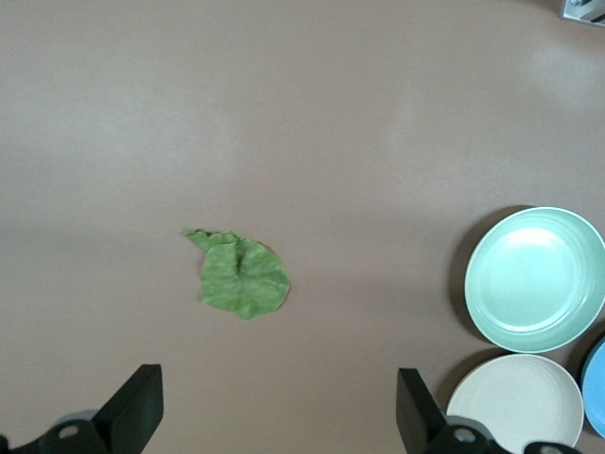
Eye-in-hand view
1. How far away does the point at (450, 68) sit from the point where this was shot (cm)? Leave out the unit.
50.1
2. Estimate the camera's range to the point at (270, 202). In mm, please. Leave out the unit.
511
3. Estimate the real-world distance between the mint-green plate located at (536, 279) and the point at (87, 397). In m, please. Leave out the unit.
0.630
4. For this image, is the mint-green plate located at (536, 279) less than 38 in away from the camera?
yes
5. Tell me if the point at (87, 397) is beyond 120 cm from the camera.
no
